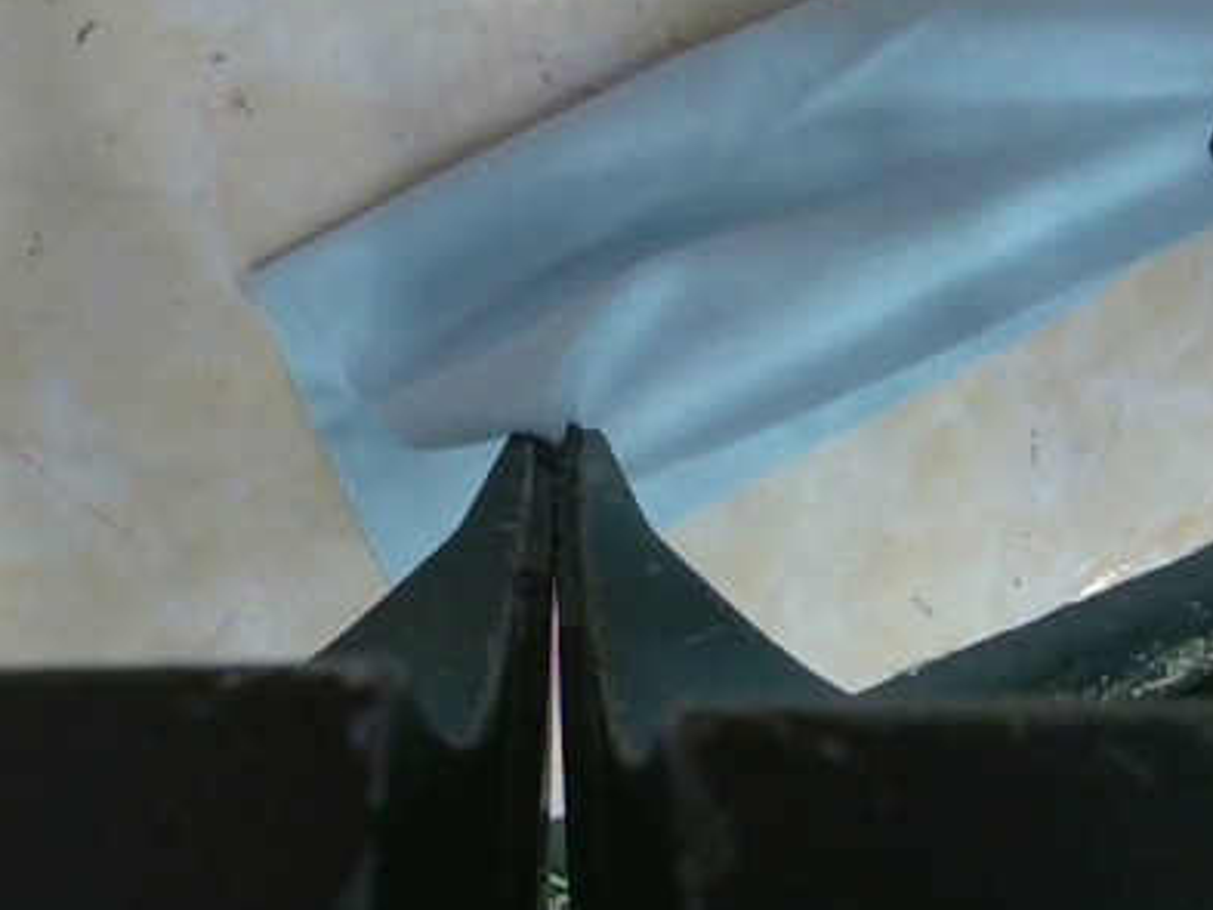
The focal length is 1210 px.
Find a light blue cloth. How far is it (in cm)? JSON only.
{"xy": [856, 195], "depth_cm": 16.3}
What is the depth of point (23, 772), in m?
0.032
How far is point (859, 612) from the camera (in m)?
0.199
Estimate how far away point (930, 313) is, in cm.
16.1
